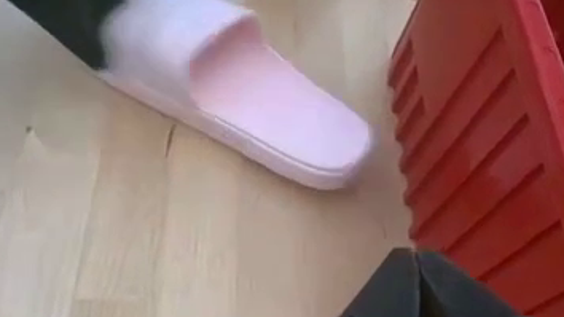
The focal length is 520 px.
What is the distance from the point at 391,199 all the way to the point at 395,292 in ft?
1.110

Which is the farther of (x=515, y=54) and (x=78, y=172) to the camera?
(x=78, y=172)

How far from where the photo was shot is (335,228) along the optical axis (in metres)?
0.385

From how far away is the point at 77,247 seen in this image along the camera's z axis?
1.103 feet

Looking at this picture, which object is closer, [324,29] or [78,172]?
[78,172]

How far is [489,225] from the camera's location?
285 mm

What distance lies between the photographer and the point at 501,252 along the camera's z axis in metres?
0.267

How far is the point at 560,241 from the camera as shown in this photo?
219mm

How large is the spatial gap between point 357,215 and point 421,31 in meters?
0.158

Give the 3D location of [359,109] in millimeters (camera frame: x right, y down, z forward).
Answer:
(69, -43, 455)

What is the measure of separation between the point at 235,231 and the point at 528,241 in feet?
0.648

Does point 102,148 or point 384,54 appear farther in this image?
point 384,54

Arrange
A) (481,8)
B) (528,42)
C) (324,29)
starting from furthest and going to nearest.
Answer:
(324,29) → (481,8) → (528,42)

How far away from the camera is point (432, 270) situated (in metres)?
0.089

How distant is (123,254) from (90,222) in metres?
0.030

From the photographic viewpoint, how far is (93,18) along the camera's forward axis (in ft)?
1.184

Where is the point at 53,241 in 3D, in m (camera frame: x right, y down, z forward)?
(-0.136, 0.051, 0.335)

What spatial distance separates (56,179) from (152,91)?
8.6 cm

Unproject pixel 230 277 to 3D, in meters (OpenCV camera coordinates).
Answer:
(-0.033, 0.079, 0.347)

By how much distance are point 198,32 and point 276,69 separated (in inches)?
2.84

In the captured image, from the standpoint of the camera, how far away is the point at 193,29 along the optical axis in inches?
14.46

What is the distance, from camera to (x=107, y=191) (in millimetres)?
361

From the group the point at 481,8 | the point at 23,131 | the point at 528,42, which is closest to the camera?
the point at 528,42
